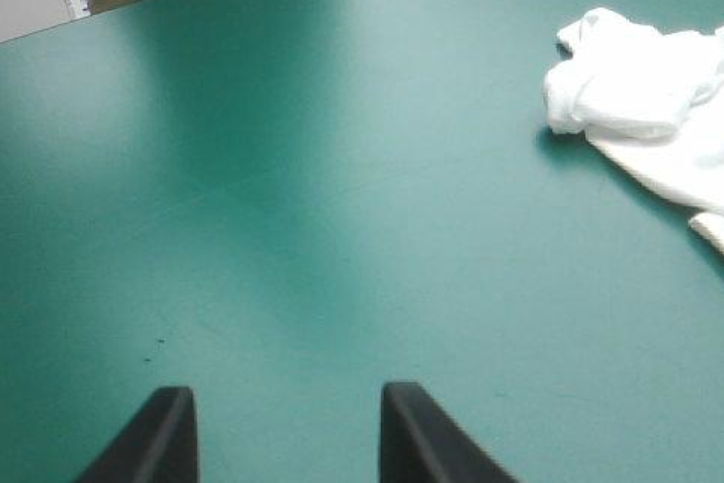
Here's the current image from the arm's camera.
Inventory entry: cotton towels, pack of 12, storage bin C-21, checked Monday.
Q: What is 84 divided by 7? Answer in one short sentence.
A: 84 divided by 7 is 12.
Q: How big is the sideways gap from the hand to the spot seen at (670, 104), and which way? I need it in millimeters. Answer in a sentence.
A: Compared with the fingertips, the spot seen at (670, 104) sits off to the side by 241mm right.
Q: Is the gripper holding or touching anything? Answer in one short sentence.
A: No, the gripper's jaws are open with nothing between them.
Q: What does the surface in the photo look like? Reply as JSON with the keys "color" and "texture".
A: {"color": "dark green", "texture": "mostly smooth"}
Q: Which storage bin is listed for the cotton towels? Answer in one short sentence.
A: The cotton towels are listed in storage bin C-21.
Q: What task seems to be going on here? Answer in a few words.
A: Possibly handling or folding cloth
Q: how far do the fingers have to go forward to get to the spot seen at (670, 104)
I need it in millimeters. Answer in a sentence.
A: In the gripper's forward direction, the gap from the tips to the spot seen at (670, 104) measures 359mm.
